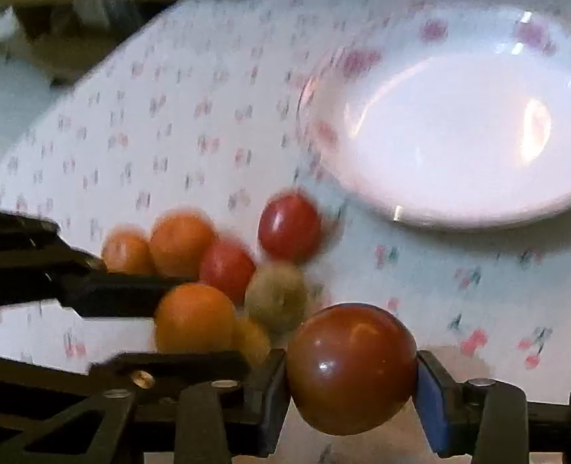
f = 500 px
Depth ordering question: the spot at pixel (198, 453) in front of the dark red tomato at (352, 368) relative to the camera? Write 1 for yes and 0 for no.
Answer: 1
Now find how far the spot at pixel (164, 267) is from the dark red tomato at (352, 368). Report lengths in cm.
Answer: Roughly 14.3cm
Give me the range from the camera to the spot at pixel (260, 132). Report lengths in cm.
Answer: Roughly 30.8cm
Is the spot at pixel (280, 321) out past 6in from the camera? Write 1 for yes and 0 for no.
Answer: 1
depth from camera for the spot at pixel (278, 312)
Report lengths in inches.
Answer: Roughly 8.2in
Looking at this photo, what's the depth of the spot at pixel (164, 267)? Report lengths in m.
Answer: Roughly 0.241m
